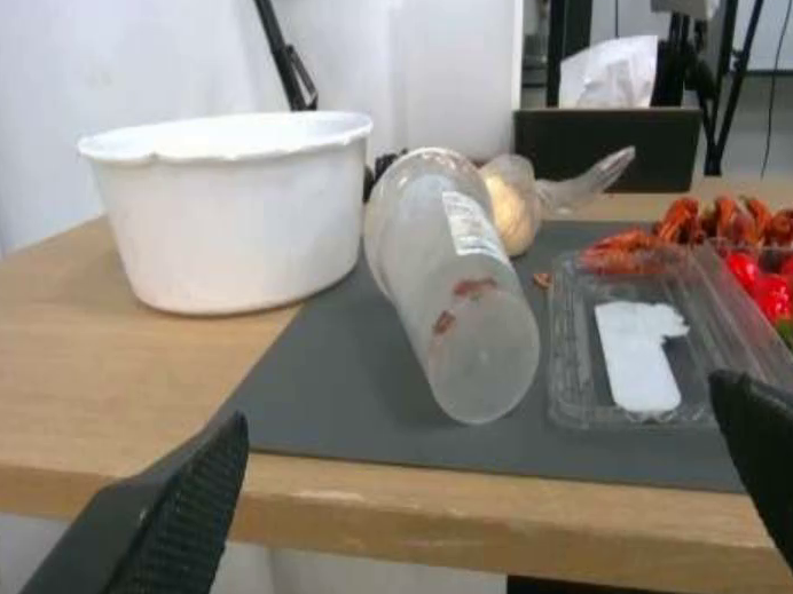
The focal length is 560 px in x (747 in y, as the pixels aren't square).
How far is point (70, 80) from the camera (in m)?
0.896
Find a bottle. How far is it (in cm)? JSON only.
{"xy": [450, 276], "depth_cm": 27.1}
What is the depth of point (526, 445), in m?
0.268
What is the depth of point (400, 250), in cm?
31.7
